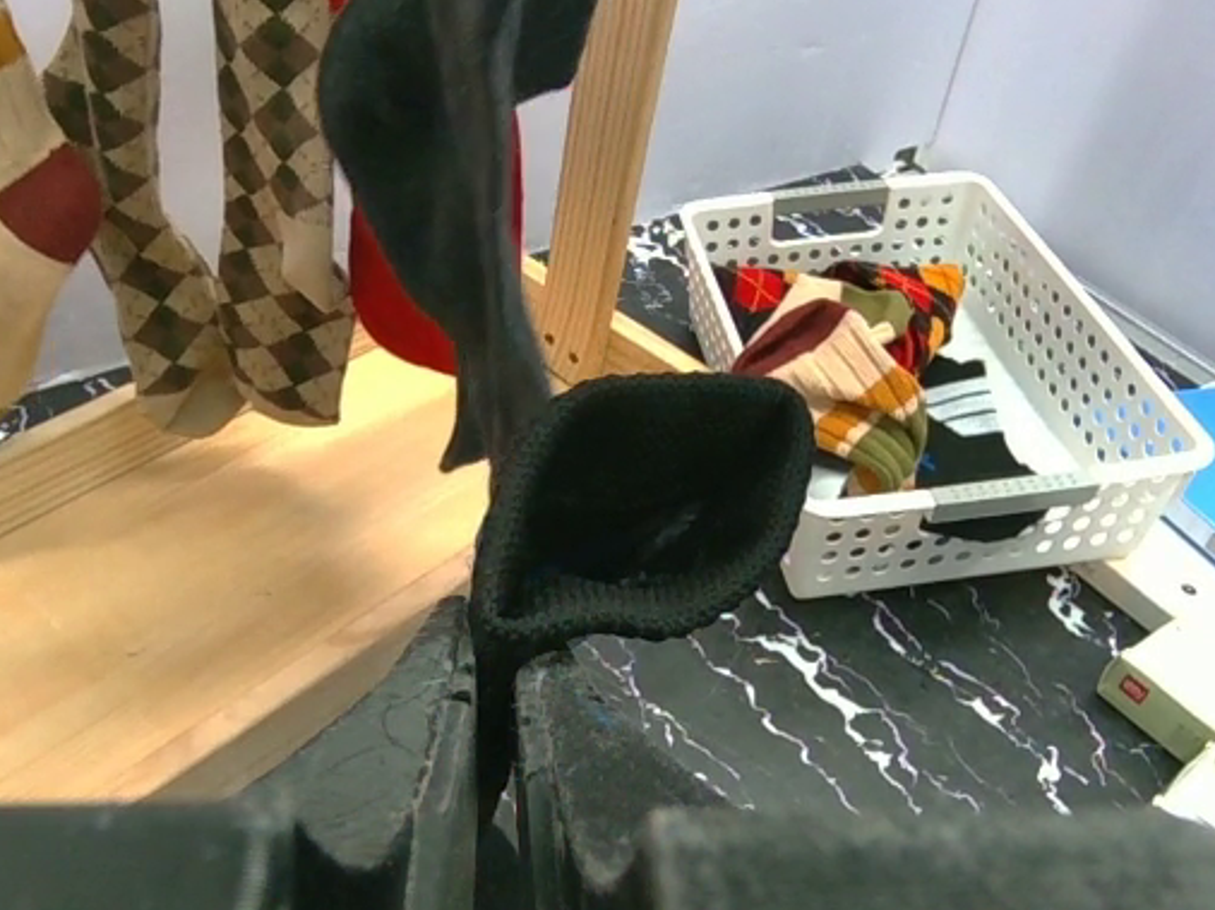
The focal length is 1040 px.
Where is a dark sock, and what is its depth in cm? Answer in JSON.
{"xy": [654, 476], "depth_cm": 15.2}
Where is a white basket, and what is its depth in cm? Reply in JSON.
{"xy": [930, 217], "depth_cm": 70.9}
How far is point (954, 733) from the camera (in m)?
0.51
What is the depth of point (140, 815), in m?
0.03
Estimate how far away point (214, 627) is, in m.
0.53
